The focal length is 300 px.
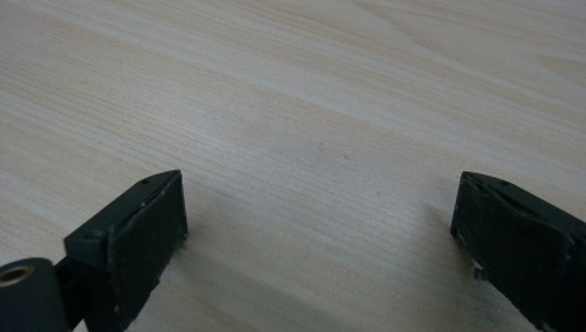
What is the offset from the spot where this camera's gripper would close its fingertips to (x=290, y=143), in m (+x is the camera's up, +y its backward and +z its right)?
(0.015, -0.004, -0.009)

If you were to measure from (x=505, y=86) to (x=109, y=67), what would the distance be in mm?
176

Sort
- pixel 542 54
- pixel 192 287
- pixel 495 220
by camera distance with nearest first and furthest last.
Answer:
pixel 495 220 → pixel 192 287 → pixel 542 54

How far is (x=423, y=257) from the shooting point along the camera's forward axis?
0.098m

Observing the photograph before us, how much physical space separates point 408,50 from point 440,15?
33 millimetres

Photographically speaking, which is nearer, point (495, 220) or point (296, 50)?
point (495, 220)

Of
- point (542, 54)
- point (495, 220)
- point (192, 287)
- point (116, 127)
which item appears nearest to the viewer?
point (495, 220)

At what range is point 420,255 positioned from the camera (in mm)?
98

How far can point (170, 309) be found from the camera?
0.090 metres

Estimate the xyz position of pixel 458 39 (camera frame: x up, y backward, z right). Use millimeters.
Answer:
(61, -144, 80)

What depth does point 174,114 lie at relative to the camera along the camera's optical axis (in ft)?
0.403

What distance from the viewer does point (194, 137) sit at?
118 millimetres

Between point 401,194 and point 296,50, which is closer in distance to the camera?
point 401,194

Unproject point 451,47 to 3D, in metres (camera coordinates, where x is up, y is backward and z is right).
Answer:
(0.056, -0.141, 0.075)

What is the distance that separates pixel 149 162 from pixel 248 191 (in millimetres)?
39

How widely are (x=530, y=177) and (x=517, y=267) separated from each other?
0.206ft

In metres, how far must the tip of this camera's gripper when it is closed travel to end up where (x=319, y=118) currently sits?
0.028

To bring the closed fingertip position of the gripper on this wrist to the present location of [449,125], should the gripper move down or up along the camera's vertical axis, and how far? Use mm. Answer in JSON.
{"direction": "up", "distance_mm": 23}

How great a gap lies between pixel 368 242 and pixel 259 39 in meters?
0.105

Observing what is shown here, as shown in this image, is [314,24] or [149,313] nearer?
[149,313]

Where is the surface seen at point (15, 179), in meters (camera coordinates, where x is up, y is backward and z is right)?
(-0.005, -0.109, -0.101)

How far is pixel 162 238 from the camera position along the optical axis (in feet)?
0.243

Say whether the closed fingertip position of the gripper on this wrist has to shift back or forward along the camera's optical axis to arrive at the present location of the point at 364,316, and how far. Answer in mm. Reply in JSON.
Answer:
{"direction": "back", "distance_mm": 23}

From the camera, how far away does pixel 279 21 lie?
5.87 inches

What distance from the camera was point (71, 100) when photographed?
0.414 ft

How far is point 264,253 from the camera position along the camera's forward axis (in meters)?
0.098

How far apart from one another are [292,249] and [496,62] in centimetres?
12.6
